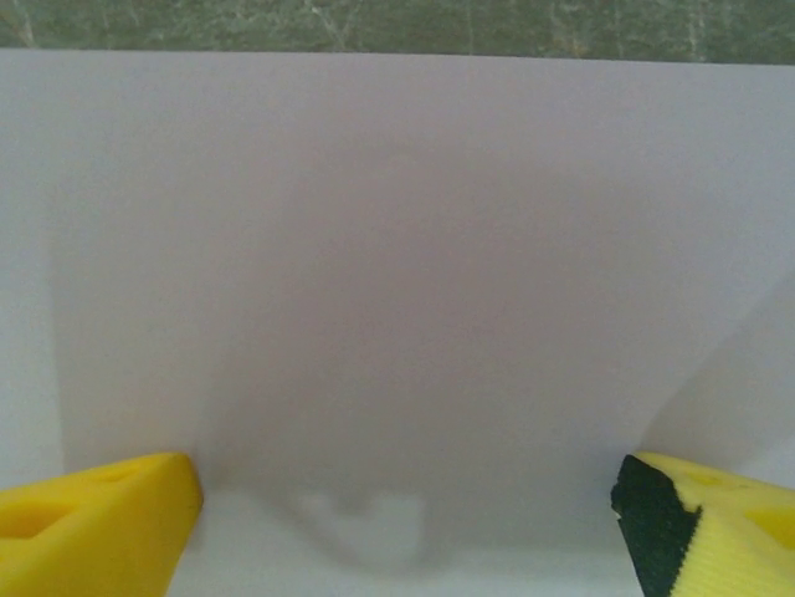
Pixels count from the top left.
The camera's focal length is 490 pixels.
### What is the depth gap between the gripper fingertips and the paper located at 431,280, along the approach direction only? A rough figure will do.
0.01 metres

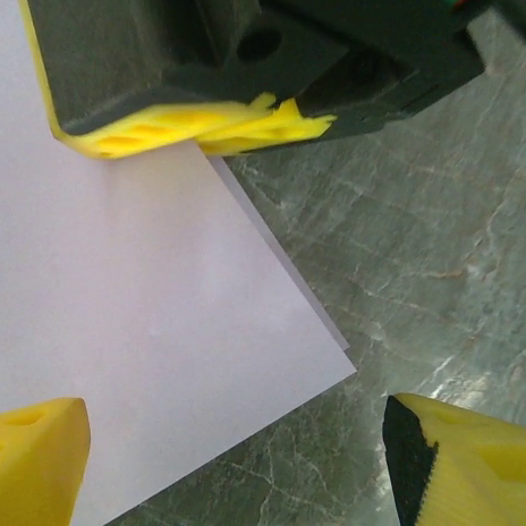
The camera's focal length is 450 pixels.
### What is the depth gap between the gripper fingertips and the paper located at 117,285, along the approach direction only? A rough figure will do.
0.04 metres

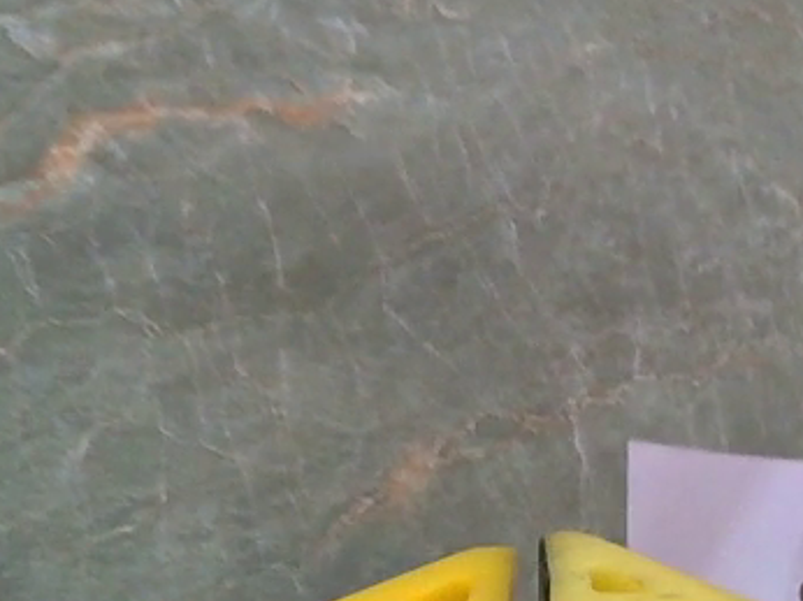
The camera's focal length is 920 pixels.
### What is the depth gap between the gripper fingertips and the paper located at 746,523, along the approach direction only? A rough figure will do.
0.18 metres

